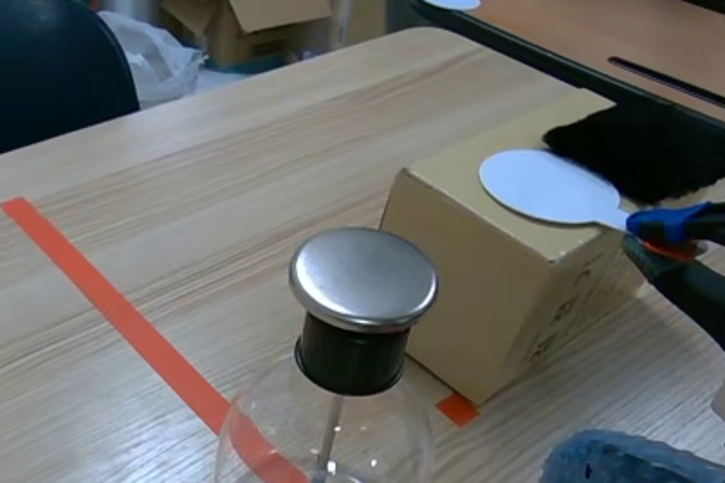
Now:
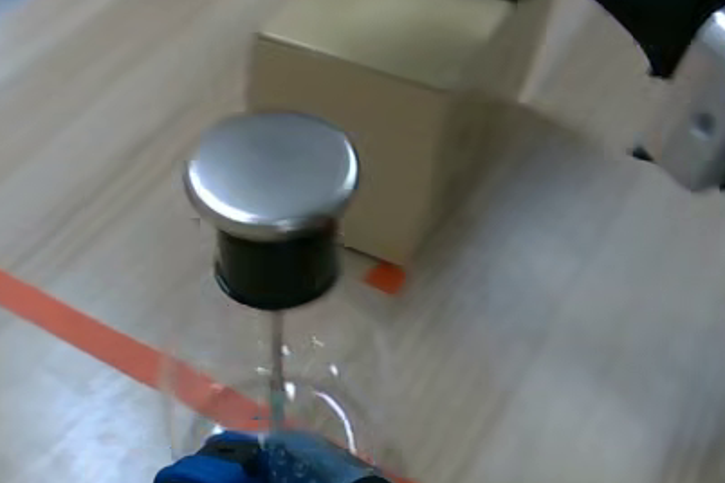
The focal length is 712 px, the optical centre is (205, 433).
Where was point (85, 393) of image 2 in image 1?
[161, 422]
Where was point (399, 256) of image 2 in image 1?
[476, 395]
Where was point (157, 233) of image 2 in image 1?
[269, 310]
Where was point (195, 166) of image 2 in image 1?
[304, 253]
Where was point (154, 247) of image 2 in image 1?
[261, 320]
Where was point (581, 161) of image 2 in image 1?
[676, 362]
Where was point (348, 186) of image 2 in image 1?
[424, 306]
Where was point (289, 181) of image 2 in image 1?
[375, 288]
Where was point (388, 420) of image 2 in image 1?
out of view
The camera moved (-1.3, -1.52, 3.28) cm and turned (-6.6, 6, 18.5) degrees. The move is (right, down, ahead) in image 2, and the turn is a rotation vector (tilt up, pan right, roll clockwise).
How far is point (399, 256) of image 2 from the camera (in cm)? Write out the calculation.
In image 1: (476, 395)
Lens distortion: small
Corrected for the turn = (476, 395) rotated by (6.6, -6, -18.5) degrees = (361, 244)
Parallax in x = 361 - 399 = -38 px
Pixels from centre = 361 - 205 = 156 px
Depth = (focal length * move right - pixels from centre * move ahead) / parallax = (712 * (-1.3) - 156 * 3.28) / (-38) = (-925.6 - 511.68) / (-38) = -1437.28 / (-38) = 37.8 cm
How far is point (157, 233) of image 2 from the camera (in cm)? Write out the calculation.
In image 1: (269, 310)
Lens distortion: small
Corrected for the turn = (269, 310) rotated by (6.6, -6, -18.5) degrees = (139, 223)
Parallax in x = 139 - 157 = -18 px
Pixels from centre = 139 - 205 = -66 px
Depth = (focal length * move right - pixels from centre * move ahead) / parallax = (712 * (-1.3) - (-66) * 3.28) / (-18) = (-925.6 - (-216.48)) / (-18) = -709.12 / (-18) = 39.4 cm
